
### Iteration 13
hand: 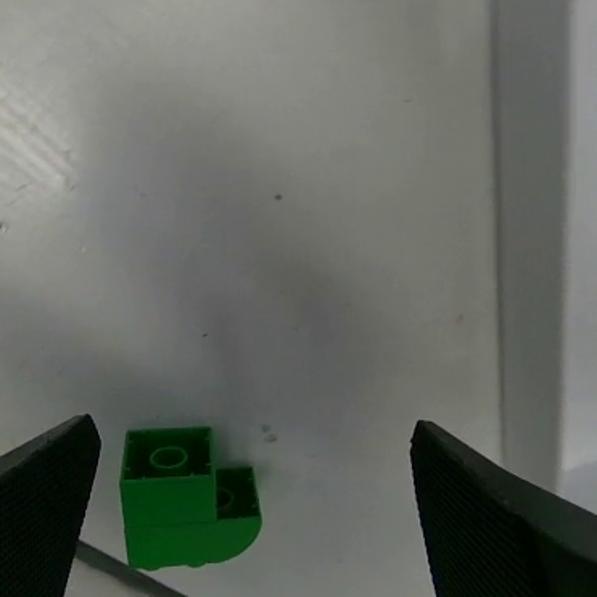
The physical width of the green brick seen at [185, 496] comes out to 1.2 inches.

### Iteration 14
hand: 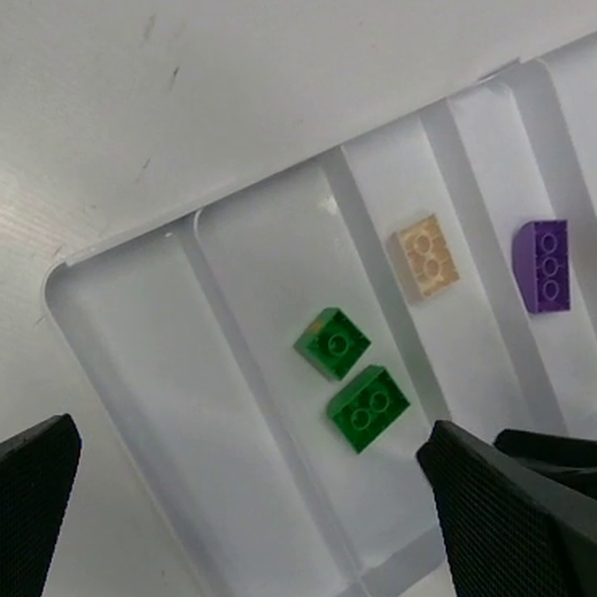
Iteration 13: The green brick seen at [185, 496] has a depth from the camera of 8.3 inches.
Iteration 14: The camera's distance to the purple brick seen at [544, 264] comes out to 17.4 inches.
